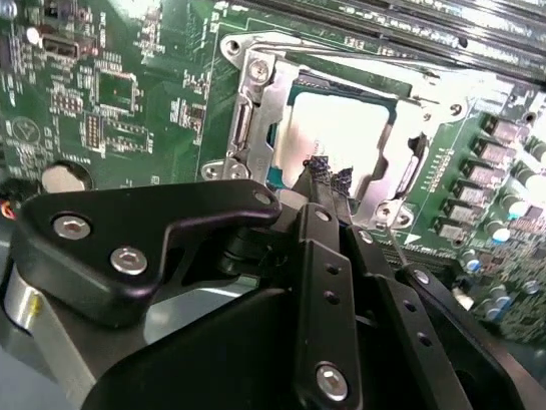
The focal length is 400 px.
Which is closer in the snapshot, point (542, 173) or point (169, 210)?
point (169, 210)

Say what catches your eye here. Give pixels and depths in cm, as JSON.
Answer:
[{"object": "cpu", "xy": [343, 126], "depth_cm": 16.0}, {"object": "cover", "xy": [271, 107], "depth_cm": 16.1}]

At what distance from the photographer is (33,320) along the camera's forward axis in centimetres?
7.4

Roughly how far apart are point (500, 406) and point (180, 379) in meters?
0.070

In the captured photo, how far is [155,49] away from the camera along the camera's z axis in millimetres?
161

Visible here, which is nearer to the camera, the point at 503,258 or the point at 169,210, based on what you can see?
the point at 169,210

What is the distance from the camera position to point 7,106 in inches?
7.01

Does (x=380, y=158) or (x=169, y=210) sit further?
(x=380, y=158)

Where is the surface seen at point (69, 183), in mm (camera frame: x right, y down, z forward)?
(-94, -10, 188)

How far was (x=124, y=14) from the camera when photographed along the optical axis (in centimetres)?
15.5

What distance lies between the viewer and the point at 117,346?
0.069 metres

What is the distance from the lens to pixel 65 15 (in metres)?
0.157

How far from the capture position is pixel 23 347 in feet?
0.258

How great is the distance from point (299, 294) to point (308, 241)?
21mm

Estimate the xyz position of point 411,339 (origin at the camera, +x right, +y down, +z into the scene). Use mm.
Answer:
(28, 27, 79)

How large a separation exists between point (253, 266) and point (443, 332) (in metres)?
0.054

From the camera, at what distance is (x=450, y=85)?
15.7 centimetres

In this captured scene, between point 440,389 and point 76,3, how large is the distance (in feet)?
0.571
